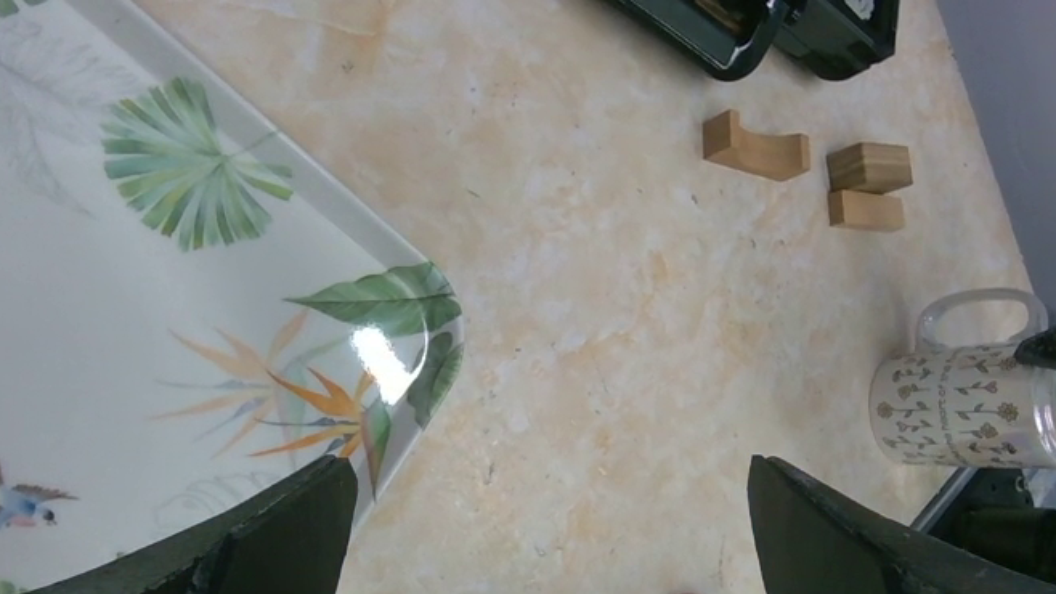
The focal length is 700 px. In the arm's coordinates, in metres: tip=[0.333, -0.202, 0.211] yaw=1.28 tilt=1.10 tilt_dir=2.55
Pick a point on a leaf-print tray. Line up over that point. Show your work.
Leaf-print tray: pixel (156, 325)
Where the gripper would land: (338, 481)
Error right in the image ~ -0.078 m
Error up in the image ~ 0.061 m
Image right, in the arm's axes = (cos(yaw), sin(yaw)) = (cos(1.28), sin(1.28)) = (0.287, 0.958)
Image up, in the arm's axes = (-sin(yaw), cos(yaw)) = (-0.958, 0.287)
Move = error right * image right + error up * image up = -0.078 * (0.287, 0.958) + 0.061 * (-0.958, 0.287) = (-0.081, -0.057) m
Target = tip + move = (0.333, -0.202) + (-0.081, -0.057) = (0.252, -0.259) m
Length of the move = sqrt((-0.081)**2 + (-0.057)**2) = 0.099 m
Lined up before the move (within 0.02 m)? 0.099 >= 0.02, so no
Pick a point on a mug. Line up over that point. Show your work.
Mug: pixel (979, 410)
Where the gripper would land: (338, 481)
Error right in the image ~ 0.406 m
Error up in the image ~ 0.050 m
Image right, in the arm's axes = (cos(yaw), sin(yaw)) = (cos(1.28), sin(1.28)) = (0.287, 0.958)
Image up, in the arm's axes = (-sin(yaw), cos(yaw)) = (-0.958, 0.287)
Move = error right * image right + error up * image up = 0.406 * (0.287, 0.958) + 0.050 * (-0.958, 0.287) = (0.069, 0.403) m
Target = tip + move = (0.333, -0.202) + (0.069, 0.403) = (0.402, 0.201) m
Length of the move = sqrt(0.069**2 + 0.403**2) = 0.409 m
Lined up before the move (within 0.02 m)? 0.409 >= 0.02, so no
